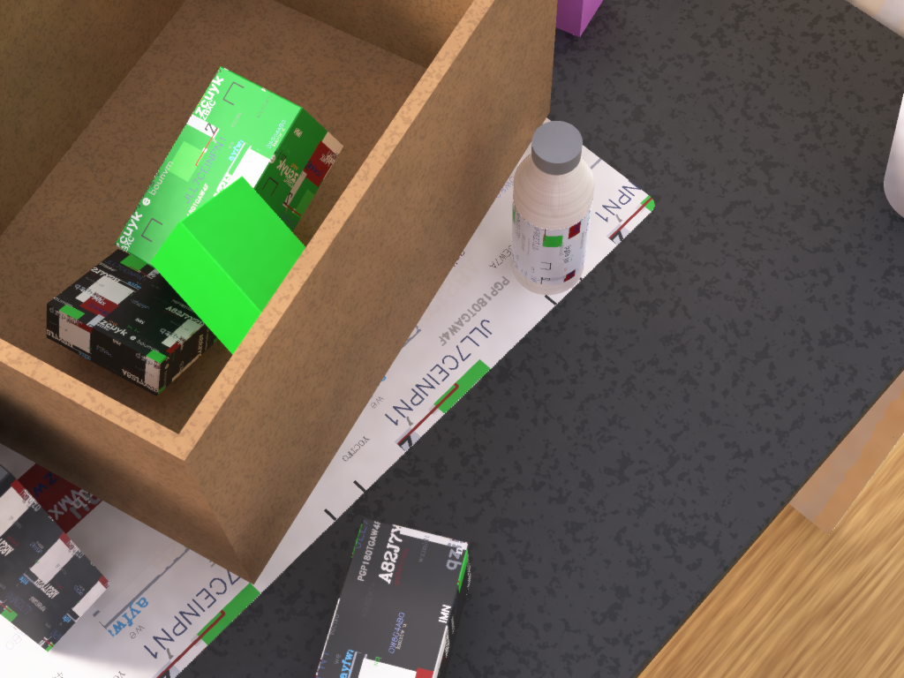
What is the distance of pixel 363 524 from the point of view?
80.4 cm

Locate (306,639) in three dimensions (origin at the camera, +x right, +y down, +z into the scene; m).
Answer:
(-0.089, 0.184, 0.853)

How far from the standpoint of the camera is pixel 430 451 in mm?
904

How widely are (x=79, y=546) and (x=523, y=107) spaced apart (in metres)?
0.408

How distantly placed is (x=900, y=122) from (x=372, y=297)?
36.6 cm

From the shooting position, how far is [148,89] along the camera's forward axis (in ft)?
3.370

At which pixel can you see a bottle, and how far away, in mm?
[552,211], 853 mm

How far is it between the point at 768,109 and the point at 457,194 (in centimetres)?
26.7

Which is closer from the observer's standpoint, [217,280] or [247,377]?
[247,377]

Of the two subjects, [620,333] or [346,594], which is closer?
[346,594]

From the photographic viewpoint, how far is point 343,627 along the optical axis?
778 mm

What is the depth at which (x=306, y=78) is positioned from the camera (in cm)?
102.8

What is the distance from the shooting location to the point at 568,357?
0.931m

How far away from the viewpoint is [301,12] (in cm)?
105.4

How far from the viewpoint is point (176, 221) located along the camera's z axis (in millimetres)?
858

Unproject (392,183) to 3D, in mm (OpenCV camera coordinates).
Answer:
(-33, -85, 765)

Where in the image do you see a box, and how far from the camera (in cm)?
[129, 322], 88.8 cm

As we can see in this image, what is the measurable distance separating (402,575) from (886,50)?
54.9 cm

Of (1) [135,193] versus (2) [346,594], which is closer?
(2) [346,594]
